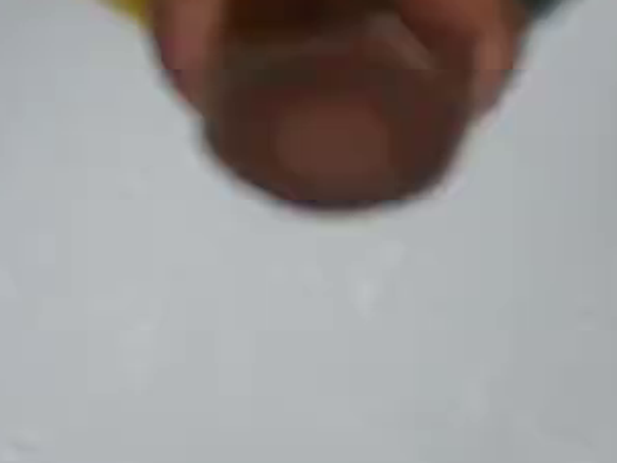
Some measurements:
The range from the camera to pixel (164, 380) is 259 millimeters.
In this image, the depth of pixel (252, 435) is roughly 264 millimeters.
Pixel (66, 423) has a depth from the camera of 257 millimeters.
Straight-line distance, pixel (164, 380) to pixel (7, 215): 61 millimeters.
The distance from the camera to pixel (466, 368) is 268 millimeters.
